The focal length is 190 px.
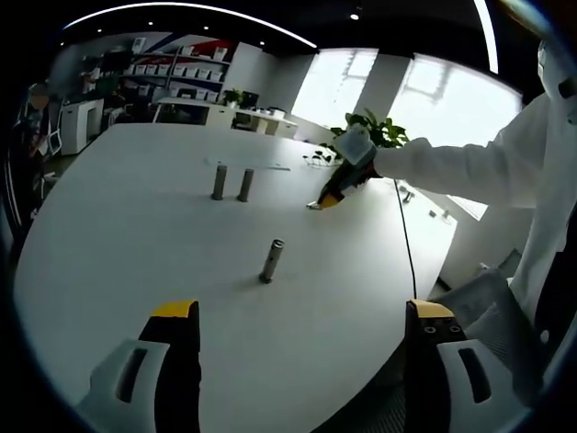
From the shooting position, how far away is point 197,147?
0.587 meters

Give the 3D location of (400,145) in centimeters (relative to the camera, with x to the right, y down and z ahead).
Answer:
(52.5, -34.0, 77.0)

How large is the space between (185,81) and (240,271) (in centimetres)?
523.0

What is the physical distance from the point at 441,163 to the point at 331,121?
337.7cm

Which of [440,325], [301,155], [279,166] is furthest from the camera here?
[301,155]

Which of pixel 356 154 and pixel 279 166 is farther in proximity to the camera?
pixel 279 166

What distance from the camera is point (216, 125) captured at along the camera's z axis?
8.222ft

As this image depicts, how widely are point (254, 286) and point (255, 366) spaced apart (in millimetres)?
103

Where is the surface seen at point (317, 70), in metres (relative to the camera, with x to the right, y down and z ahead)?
(0.576, -3.167, 3.309)

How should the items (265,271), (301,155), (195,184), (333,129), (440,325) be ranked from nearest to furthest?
(440,325), (265,271), (195,184), (333,129), (301,155)

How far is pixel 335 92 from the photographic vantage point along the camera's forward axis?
300.7 cm

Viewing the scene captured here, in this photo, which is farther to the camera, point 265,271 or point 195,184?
point 195,184

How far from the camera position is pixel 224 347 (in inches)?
5.99

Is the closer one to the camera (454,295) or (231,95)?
(454,295)

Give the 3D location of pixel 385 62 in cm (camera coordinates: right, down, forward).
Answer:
(146.1, -241.2, 203.6)

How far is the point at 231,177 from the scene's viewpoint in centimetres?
46.7

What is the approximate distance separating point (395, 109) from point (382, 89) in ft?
1.341

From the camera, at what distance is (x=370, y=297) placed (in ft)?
0.889

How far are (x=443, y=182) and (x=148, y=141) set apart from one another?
83.8 centimetres

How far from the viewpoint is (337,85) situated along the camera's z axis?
2951 millimetres

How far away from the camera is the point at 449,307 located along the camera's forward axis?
228 millimetres

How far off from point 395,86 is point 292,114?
2.455 metres

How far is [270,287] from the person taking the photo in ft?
0.778
